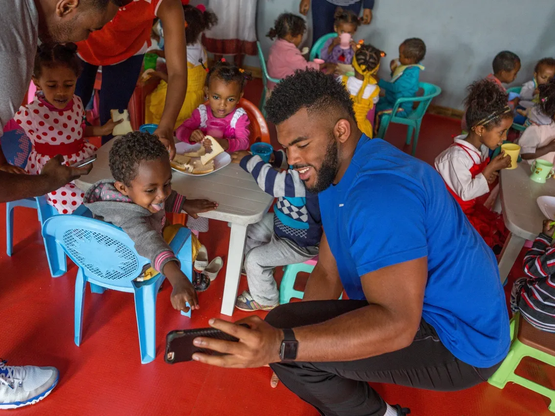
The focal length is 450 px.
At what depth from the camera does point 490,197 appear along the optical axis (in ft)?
11.0

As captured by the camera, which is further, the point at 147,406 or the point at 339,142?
the point at 147,406

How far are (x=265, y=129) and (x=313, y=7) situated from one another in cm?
324

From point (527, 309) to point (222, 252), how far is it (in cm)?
177

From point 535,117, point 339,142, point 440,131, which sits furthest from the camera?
point 440,131

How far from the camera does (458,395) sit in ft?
7.24

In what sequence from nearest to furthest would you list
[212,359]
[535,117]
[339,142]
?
[212,359] → [339,142] → [535,117]

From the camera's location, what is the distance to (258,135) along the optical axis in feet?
9.67

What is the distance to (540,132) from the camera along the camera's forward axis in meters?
3.24

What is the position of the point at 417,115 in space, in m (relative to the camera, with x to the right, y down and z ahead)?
(1.34, -0.89, 4.31)

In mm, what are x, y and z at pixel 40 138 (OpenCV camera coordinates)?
(-1294, -382, 2399)

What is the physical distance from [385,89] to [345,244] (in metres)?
3.41

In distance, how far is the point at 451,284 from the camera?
1.50m

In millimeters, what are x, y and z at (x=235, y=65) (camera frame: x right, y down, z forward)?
(-269, -901, 2806)

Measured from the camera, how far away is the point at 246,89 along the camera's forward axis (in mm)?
5913

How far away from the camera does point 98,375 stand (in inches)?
81.0

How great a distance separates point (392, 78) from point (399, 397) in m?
3.38

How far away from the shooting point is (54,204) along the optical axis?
7.83 feet

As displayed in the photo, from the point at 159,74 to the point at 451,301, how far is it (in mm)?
2735

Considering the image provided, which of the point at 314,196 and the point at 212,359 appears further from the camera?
the point at 314,196

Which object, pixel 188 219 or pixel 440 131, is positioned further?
pixel 440 131

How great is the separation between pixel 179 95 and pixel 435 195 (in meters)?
1.49

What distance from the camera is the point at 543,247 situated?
195cm
